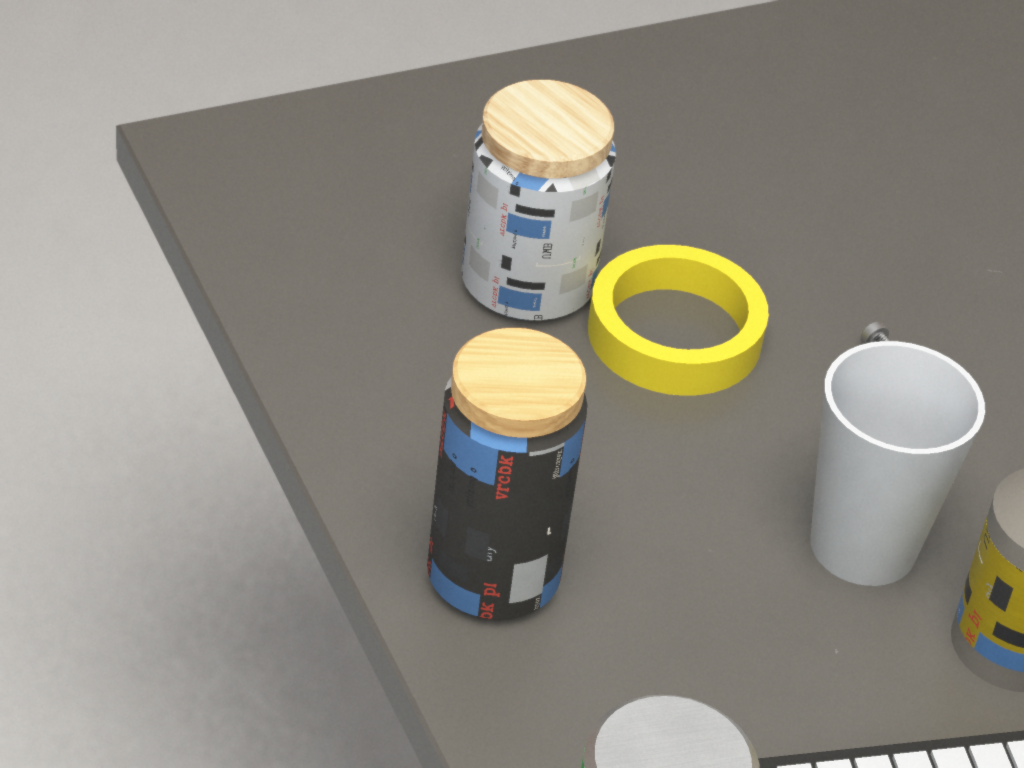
Distance from the point at x=85, y=191 to the jar located at x=506, y=472 in m?
Answer:
1.33m
Distance of the point at x=116, y=478 from the lens in m?
Answer:
2.13m
Which is farther away in this picture, the point at x=943, y=67 or the cup located at x=876, y=479?
Answer:
the point at x=943, y=67
The jar located at x=506, y=472 is how far from the camera in m?
Answer:
1.15m
Looking at this photo, what's the depth of the point at x=493, y=604 in m?
Answer:
1.22m
distance the point at x=941, y=755 and the cup located at x=876, y=479
Measure in m.
Answer:
0.14m
Depth of the point at x=85, y=191 minus depth of the point at x=812, y=10 in m?
Answer:
0.76m
Distance of the point at x=980, y=571 relative to the point at x=943, y=67 in m?
Answer:
0.50m
